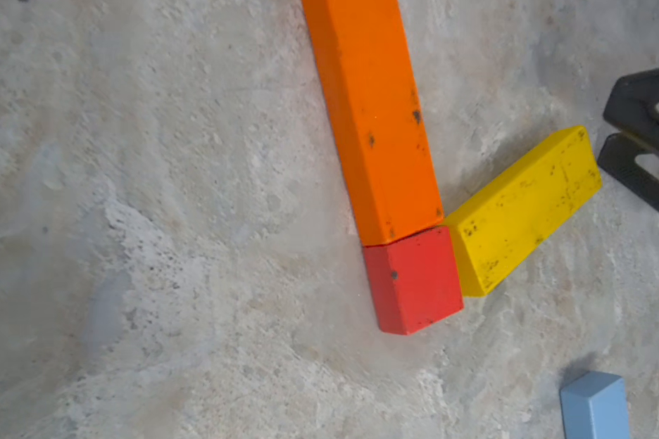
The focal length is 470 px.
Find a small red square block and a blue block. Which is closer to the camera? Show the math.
Small red square block: at (411, 266), depth ≈ 16.2 cm
Blue block: at (594, 395), depth ≈ 21.7 cm
Comparison: 16.2 < 21.7
Closer: small red square block
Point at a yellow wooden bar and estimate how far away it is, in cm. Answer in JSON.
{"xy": [543, 190], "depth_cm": 19.5}
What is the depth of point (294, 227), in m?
0.16
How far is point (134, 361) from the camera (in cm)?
13.3
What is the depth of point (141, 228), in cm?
13.4
